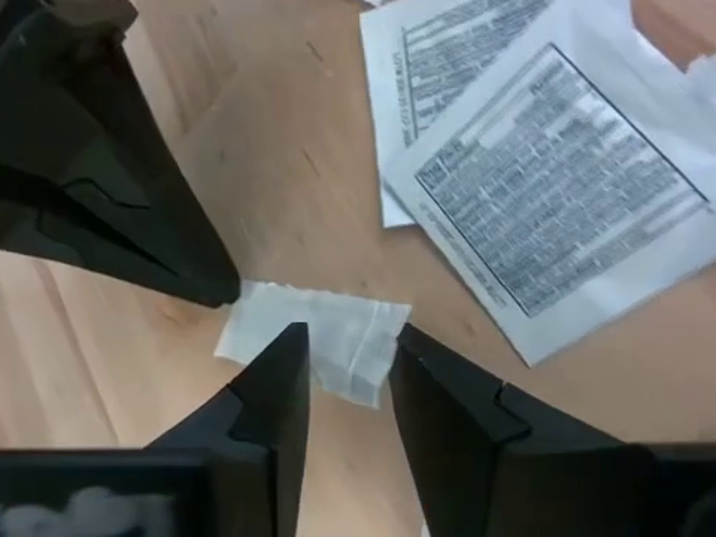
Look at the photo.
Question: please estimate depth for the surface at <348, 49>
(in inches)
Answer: approx. 4.5in

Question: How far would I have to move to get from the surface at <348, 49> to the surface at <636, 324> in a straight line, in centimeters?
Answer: approx. 8.3cm

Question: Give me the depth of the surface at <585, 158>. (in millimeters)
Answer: approx. 89mm

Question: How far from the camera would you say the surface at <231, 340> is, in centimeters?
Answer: approx. 13.8cm

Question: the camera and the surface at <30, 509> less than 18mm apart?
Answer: no

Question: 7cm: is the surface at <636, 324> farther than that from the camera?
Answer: yes

